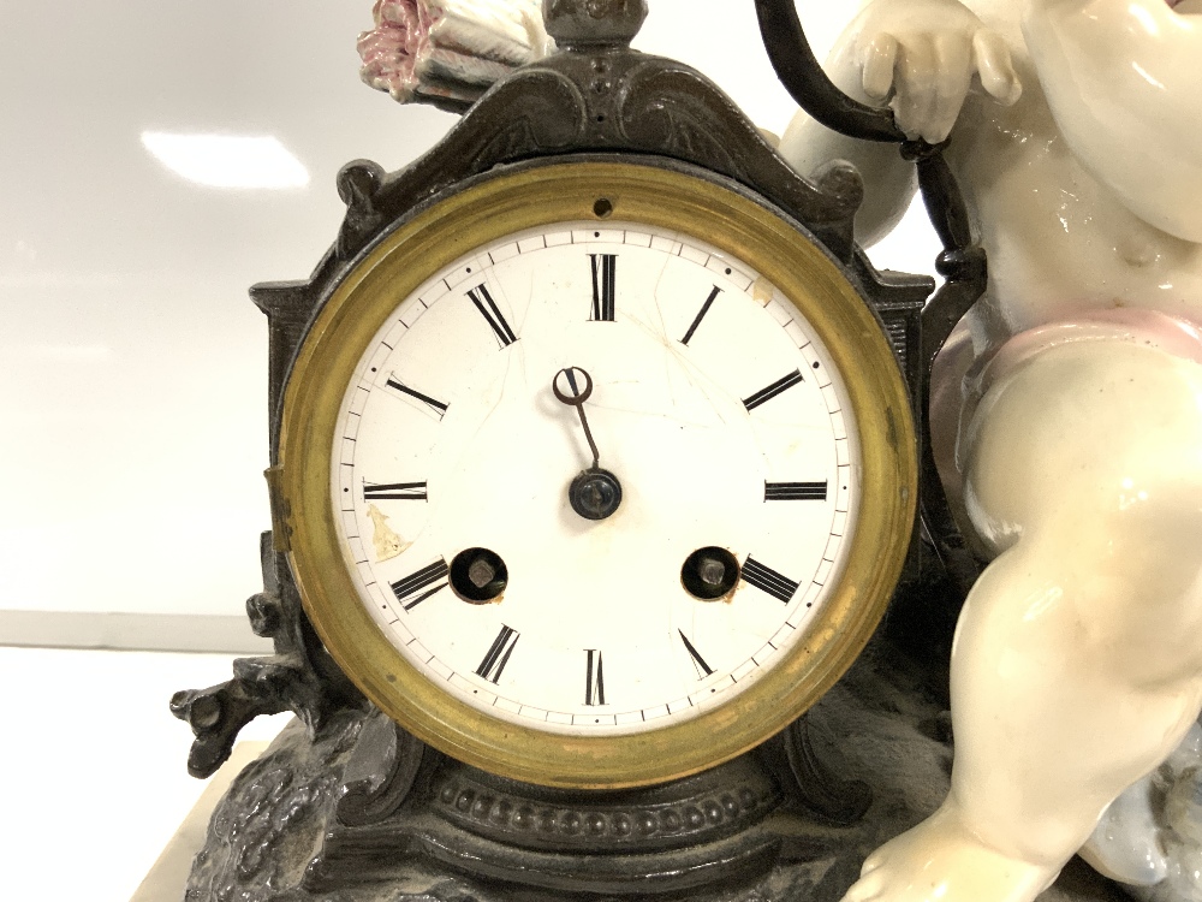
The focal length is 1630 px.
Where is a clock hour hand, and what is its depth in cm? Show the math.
Position in the image: (594, 479)
Endpoints: (569, 367), (601, 518)
Span in the image = √((601 - 569)² + (518 - 367)²) = 154 px
Physical span ≈ 2.5 cm
Distance = focal length × physical span / span in the image = 1630 × 2.5 / 154 = 26.5 cm
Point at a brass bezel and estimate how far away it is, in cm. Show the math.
Position in the image: (649, 208)
Endpoints: (284, 429), (914, 502)
Span in the image = √((914 - 284)² + (502 - 429)²) = 634 px
Physical span ≈ 10.2 cm
Distance = focal length × physical span / span in the image = 1630 × 10.2 / 634 = 26.2 cm
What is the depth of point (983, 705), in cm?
25.5
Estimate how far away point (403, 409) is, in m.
0.262
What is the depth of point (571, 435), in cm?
26.4
